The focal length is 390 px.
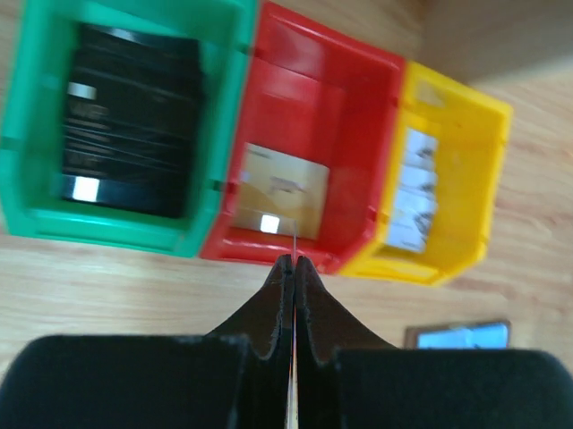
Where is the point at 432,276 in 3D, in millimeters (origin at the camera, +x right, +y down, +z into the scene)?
(141, 60, 368)

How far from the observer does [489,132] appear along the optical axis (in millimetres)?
345

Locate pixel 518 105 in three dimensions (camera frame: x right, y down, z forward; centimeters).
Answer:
(27.5, -12.9, 44.7)

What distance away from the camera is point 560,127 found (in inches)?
18.77

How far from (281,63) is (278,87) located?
2.0 cm

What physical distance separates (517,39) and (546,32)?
23mm

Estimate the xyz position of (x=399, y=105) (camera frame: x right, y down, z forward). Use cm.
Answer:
(8.6, -8.2, 29.1)

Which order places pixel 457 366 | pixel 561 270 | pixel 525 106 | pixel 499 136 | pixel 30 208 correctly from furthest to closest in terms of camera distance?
pixel 561 270
pixel 525 106
pixel 499 136
pixel 30 208
pixel 457 366

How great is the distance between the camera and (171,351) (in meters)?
0.033

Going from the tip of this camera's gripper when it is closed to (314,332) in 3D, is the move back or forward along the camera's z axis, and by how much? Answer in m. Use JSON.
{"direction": "back", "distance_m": 0.071}

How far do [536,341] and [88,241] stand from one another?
539 mm

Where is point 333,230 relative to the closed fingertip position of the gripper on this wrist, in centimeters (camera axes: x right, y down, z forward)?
(3.8, -0.5, 18.6)

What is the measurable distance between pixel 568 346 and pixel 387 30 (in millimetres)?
490

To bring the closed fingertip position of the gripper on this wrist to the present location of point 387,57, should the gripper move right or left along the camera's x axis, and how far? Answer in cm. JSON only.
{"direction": "right", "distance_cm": 7.2}

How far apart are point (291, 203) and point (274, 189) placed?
0.021m

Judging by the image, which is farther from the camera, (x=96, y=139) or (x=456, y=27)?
(x=456, y=27)

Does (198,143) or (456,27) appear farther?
(456,27)

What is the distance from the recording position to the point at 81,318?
0.295 meters

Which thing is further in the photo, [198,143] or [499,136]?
[499,136]

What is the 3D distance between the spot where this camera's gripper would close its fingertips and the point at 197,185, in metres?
0.152

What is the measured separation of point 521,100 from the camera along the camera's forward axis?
1.470 ft

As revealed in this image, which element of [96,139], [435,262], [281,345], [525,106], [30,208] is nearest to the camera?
[281,345]

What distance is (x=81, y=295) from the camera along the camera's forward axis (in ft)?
0.965

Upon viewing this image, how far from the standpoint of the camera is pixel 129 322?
30.8 centimetres

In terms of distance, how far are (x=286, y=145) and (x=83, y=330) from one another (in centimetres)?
21.9

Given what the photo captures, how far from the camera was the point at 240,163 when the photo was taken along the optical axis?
0.250 meters

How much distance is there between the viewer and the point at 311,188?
350 millimetres
